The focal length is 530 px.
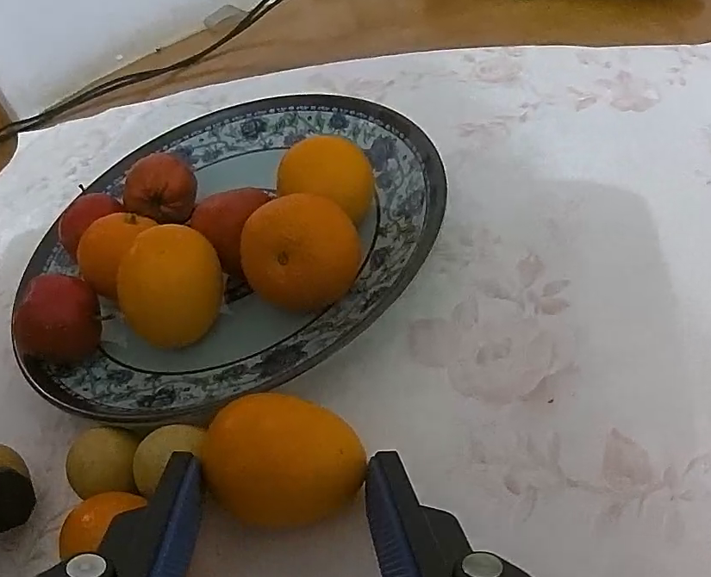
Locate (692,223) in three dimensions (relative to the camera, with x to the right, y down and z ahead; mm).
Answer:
(121, -25, 162)

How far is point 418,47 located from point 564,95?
0.12 meters

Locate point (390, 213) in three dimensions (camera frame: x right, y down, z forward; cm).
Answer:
(1.3, -2.7, 18.7)

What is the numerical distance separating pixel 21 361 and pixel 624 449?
190mm

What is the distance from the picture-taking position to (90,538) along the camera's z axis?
0.10m

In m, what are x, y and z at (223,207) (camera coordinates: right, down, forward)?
(-0.043, -0.027, 0.171)

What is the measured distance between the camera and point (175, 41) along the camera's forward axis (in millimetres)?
472

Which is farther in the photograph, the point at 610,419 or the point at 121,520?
the point at 610,419

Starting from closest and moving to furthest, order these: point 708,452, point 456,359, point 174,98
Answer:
point 708,452, point 456,359, point 174,98

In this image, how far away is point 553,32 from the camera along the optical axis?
11.94 inches

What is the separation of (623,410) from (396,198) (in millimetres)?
106

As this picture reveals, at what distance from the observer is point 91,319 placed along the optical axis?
0.16 meters

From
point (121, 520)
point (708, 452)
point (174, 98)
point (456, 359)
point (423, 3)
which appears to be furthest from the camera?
point (423, 3)

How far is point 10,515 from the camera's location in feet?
0.39

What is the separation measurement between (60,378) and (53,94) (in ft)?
1.39

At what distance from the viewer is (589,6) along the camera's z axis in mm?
329

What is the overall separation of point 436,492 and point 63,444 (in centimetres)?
12.4

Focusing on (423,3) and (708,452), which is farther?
(423,3)

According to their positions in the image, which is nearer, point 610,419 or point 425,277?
point 610,419

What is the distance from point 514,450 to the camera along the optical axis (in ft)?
0.42

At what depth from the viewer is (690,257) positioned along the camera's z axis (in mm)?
152

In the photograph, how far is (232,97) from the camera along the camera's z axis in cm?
31.1

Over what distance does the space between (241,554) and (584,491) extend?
0.288 feet
